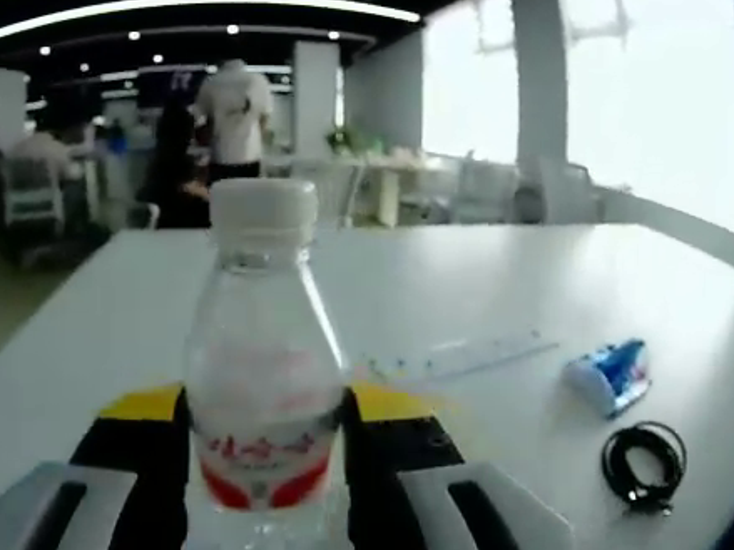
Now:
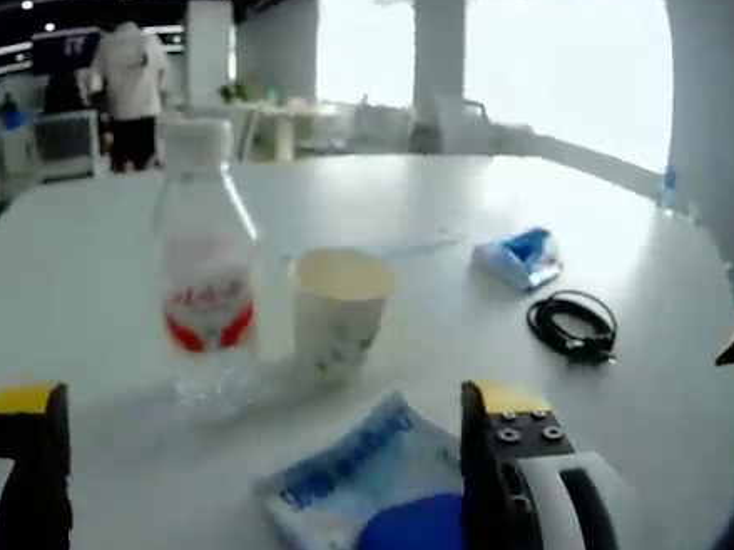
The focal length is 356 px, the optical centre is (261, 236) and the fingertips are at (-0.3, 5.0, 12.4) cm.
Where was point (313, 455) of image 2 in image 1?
out of view
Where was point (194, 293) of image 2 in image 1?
[238, 444]
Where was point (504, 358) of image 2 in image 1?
[568, 503]
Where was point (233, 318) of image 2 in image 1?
[294, 476]
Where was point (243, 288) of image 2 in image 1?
[315, 441]
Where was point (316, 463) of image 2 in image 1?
out of view
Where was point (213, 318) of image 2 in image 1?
[264, 475]
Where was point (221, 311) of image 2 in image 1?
[277, 469]
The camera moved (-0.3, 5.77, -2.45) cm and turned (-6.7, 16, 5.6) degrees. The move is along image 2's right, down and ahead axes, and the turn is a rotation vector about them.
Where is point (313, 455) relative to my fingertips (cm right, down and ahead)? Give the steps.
Same point in image 1: out of view, so can't triangulate
Estimated depth ≈ 15.1 cm
Right of the camera ≈ 2.6 cm
Down from the camera ≈ 10.9 cm
From the fingertips = (right, down, depth) − fingertips = (2.6, 10.9, 15.1) − (-0.3, 5.0, 12.4) = (2.9, 5.9, 2.7) cm
Between the fingers? no
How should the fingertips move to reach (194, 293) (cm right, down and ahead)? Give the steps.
Same point in image 1: (238, 444)
Lens distortion: too large to triangulate
Estimated depth ≈ 15.9 cm
Right of the camera = (x − centre x) × depth / focal length = (194 − 261) × 15.9 / 356 = -3.0 cm
Down from the camera = (y − centre y) × depth / focal length = (293 − 236) × 15.9 / 356 = 2.5 cm
From the fingertips = (right, down, depth) − fingertips = (-3.0, 2.5, 15.9) − (-0.3, 5.0, 12.4) = (-2.7, -2.5, 3.5) cm
Between the fingers? no
